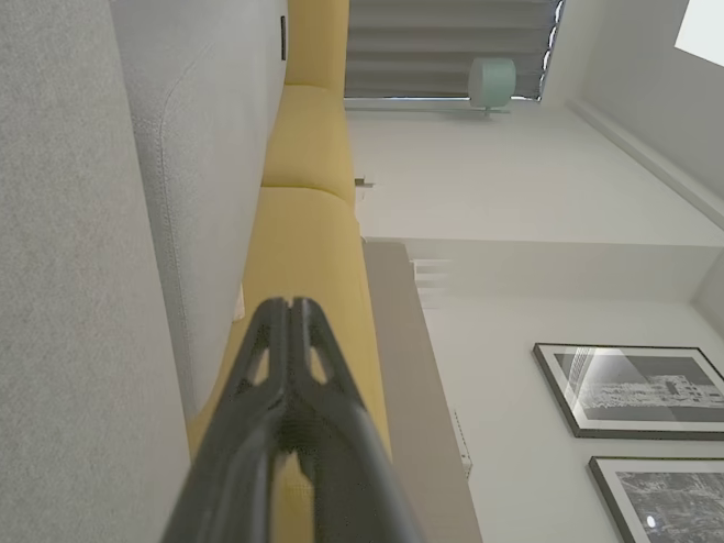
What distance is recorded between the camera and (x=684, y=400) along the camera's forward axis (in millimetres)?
1932

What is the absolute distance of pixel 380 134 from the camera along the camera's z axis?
10.520 feet

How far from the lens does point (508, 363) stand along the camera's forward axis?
201.3cm

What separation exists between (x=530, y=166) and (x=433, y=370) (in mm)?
1745

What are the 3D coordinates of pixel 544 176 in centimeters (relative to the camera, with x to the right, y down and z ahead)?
(90.2, -47.7, 283.5)

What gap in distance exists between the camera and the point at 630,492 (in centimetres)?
159.0

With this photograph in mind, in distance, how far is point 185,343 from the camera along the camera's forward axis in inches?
29.32

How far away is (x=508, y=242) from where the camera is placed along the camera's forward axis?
223.7cm

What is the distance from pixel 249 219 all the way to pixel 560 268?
5.173 ft

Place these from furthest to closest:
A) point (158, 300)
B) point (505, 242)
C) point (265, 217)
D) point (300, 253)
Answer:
point (505, 242)
point (265, 217)
point (300, 253)
point (158, 300)

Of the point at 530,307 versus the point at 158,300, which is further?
the point at 530,307

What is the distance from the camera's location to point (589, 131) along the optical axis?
11.481 ft

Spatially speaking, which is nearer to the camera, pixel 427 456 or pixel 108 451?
pixel 108 451

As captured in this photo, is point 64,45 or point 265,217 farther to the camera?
point 265,217

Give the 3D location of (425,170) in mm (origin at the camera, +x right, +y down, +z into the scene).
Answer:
(314, -509, 2787)

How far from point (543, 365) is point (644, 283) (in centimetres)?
70.8

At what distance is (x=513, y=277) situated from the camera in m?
2.33

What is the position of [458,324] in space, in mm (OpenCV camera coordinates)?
(369, 208, 2171)

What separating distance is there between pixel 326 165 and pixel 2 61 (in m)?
1.76

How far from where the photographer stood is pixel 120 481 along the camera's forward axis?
323 mm

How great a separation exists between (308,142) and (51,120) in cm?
189.9

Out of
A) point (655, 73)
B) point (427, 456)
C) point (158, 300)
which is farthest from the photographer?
point (655, 73)

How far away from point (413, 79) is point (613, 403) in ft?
8.67
